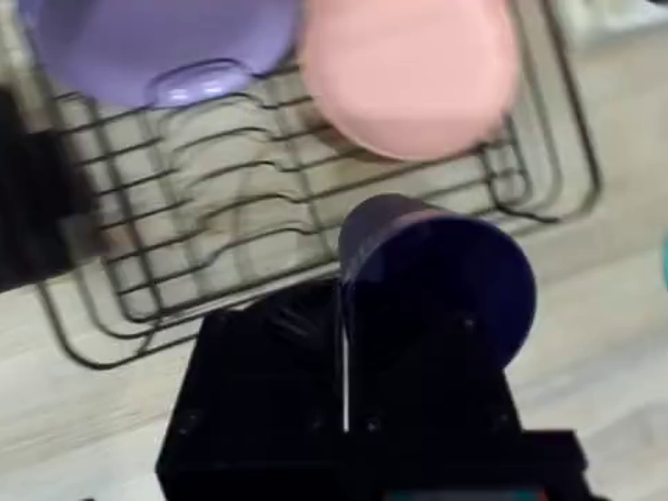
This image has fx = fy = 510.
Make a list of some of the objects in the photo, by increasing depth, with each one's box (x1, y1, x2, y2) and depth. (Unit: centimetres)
1. purple plastic bowl: [19, 0, 301, 107], 37.1 cm
2. pink plate: [299, 0, 519, 161], 42.8 cm

